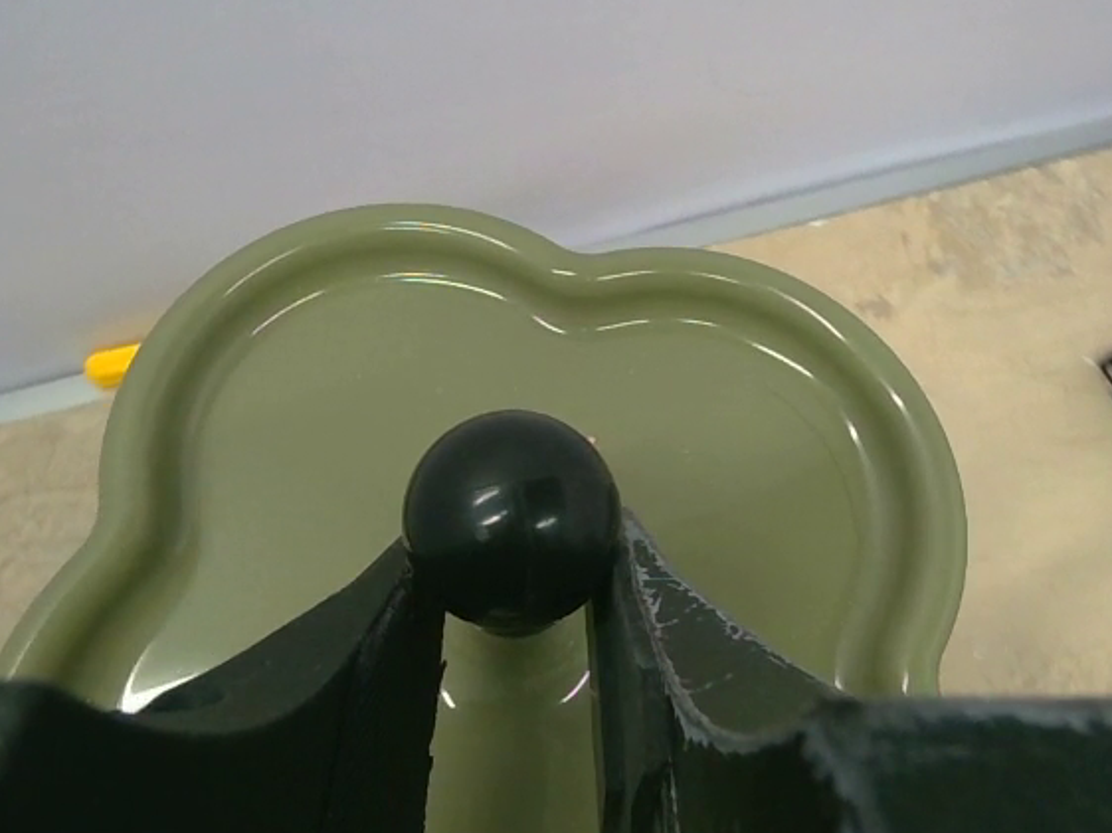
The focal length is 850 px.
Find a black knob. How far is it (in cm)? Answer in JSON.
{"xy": [511, 499], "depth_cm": 10.9}
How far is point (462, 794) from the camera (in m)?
0.157
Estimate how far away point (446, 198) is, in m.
0.455
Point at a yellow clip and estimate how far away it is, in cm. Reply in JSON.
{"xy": [97, 372], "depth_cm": 44.7}
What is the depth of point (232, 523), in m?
0.176
